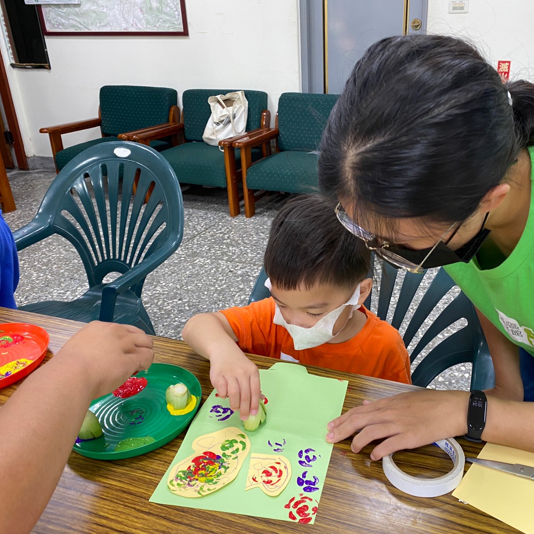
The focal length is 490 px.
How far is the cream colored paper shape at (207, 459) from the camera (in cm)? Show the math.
Opposite edges: (237, 428), (183, 497)
Actual size ≈ 12.2 cm
Size in pixels = √((237 − 183)² + (497 − 428)²) = 88 px
Distance from the camera = focal length × actual size ÷ size in pixels = 490 × 12.2 ÷ 88 = 67.9 cm
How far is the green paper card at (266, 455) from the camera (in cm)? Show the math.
Opposite edges: (276, 362), (239, 514)
Actual size ≈ 22.2 cm
Size in pixels = √((276 − 239)² + (514 − 362)²) = 156 px
Distance from the camera = focal length × actual size ÷ size in pixels = 490 × 22.2 ÷ 156 = 69.7 cm
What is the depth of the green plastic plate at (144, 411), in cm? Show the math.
Opposite edges: (75, 452), (195, 377)
Actual size ≈ 22.1 cm
Size in pixels = √((195 − 75)² + (452 − 377)²) = 142 px
Distance from the camera = focal length × actual size ÷ size in pixels = 490 × 22.1 ÷ 142 = 76.3 cm
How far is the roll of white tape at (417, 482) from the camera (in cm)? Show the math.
Opposite edges: (385, 476), (464, 454)
Actual size ≈ 10.6 cm
Size in pixels = √((464 − 385)² + (476 − 454)²) = 82 px
Distance from the camera = focal length × actual size ÷ size in pixels = 490 × 10.6 ÷ 82 = 63.3 cm
